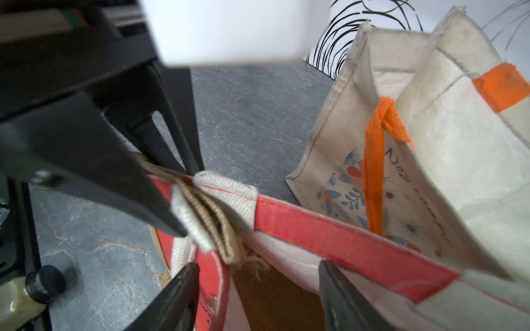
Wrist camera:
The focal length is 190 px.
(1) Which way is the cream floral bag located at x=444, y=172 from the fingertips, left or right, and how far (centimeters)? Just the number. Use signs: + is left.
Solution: -20.5
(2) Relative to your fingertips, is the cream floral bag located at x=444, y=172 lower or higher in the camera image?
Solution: higher
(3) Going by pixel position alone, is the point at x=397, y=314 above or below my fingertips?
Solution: below
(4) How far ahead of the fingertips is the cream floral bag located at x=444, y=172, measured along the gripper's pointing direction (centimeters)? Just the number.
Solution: 12.1
